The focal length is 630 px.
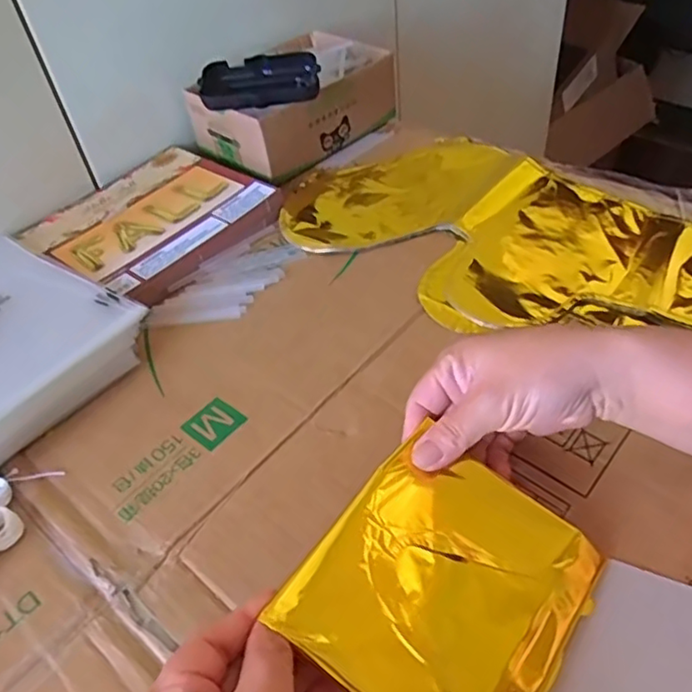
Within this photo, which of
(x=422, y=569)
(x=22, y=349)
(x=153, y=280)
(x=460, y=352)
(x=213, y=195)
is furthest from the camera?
(x=213, y=195)

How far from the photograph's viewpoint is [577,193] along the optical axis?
55.8cm

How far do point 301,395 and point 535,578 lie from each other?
18.9cm

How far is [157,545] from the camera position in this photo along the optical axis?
1.186 feet

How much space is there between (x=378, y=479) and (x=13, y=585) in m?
0.217

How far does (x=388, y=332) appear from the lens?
462mm

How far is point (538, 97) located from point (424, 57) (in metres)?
0.277

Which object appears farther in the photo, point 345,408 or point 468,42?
point 468,42

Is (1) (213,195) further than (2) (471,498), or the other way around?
(1) (213,195)

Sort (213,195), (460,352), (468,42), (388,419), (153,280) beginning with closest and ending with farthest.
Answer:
(460,352) < (388,419) < (153,280) < (213,195) < (468,42)

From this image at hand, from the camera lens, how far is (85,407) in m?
0.442

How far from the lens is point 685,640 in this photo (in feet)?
1.007

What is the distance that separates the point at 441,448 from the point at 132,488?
19.6cm

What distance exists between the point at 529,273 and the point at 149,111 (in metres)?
0.449

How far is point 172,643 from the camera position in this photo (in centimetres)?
32.6

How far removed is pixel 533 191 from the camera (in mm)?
551

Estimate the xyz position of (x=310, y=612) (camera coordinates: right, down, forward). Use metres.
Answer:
(-0.016, 0.120, 0.282)

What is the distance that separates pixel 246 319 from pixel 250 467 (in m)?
0.138

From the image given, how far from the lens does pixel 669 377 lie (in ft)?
1.024

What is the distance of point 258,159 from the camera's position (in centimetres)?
61.3

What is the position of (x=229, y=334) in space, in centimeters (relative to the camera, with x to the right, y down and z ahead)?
(-8.9, -0.9, 47.9)

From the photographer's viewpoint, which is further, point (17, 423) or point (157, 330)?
point (157, 330)

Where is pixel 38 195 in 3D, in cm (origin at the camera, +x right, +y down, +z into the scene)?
(-33.5, -16.4, 68.4)
